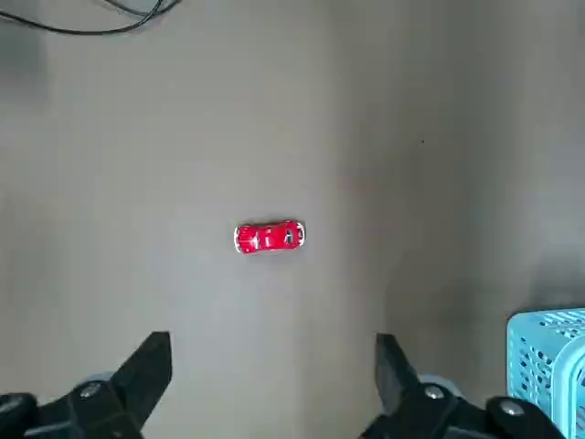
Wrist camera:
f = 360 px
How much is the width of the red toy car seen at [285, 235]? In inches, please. About 1.6 in.
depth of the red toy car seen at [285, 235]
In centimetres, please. About 57.9 cm.
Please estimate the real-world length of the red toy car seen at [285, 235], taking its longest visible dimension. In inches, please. About 4.7 in.
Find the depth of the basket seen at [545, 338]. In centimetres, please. About 52.5 cm.
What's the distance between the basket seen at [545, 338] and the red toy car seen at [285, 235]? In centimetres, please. About 42.2 cm.
